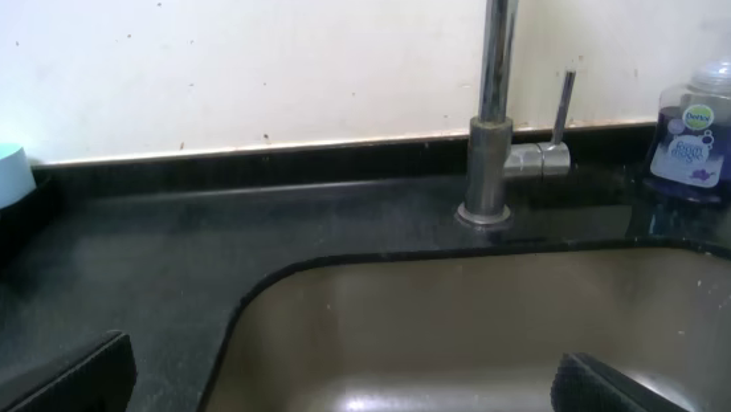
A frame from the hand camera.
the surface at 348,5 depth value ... 42.7 cm
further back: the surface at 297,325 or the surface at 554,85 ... The surface at 554,85
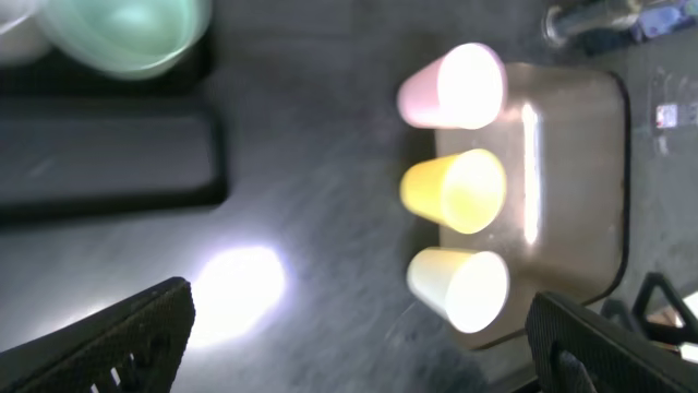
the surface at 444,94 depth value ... 31.6 cm
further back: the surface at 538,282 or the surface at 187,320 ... The surface at 538,282
